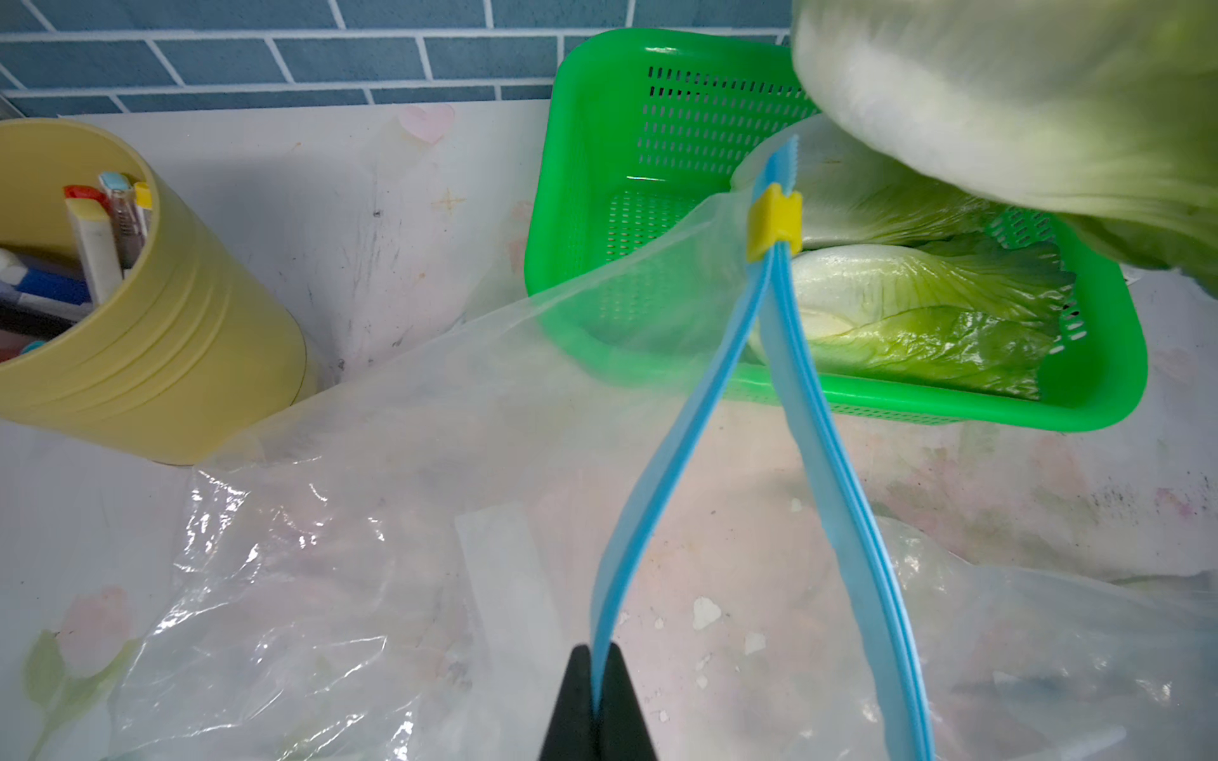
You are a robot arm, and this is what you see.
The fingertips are 193 millimeters off the table.
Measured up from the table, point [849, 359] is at 83 millimeters.
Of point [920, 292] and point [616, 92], point [920, 292] is higher.
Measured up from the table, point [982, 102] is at 200 millimeters.
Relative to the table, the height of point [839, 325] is 92 millimeters.
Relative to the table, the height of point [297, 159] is 0 millimeters.
